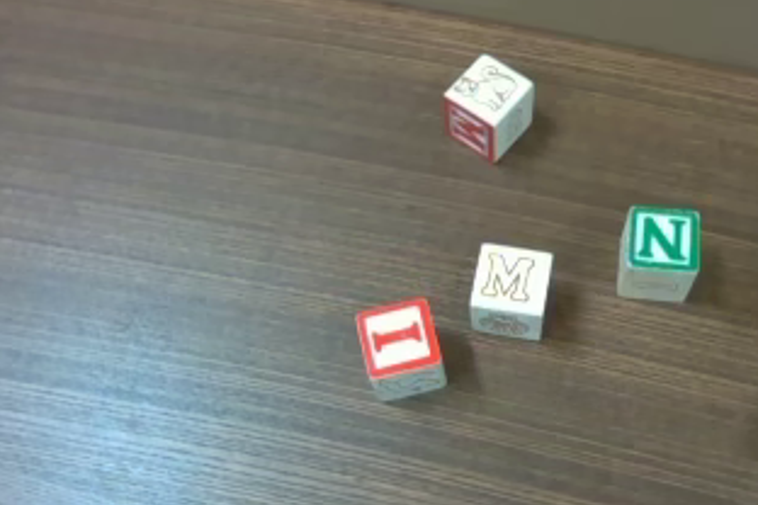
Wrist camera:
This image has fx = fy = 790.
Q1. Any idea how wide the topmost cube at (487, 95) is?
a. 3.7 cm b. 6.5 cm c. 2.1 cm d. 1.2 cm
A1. a.

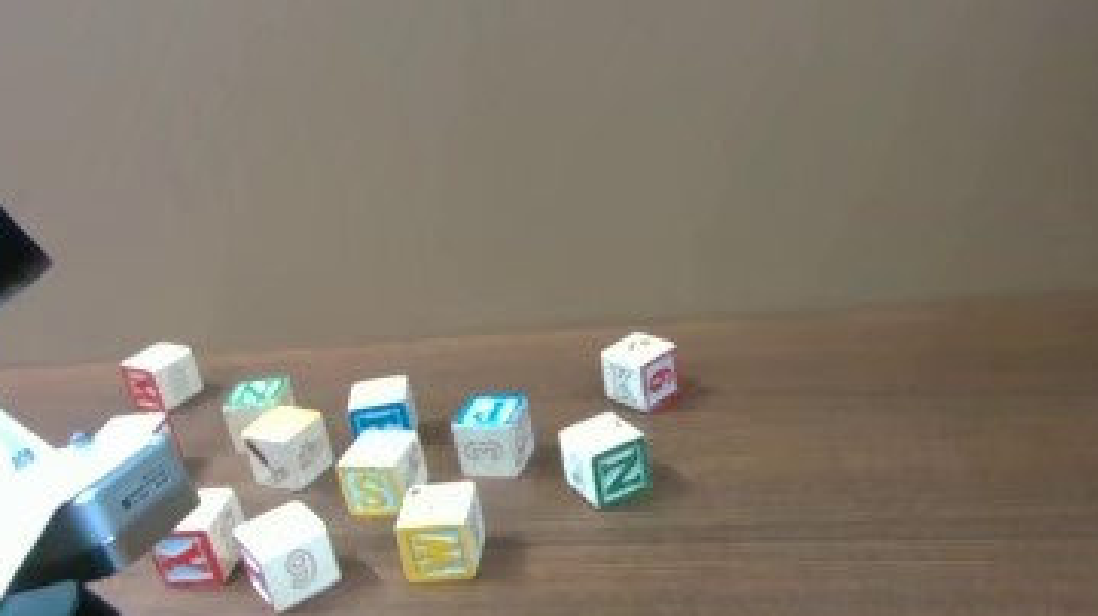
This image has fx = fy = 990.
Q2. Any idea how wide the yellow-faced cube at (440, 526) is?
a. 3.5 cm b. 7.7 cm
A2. a.

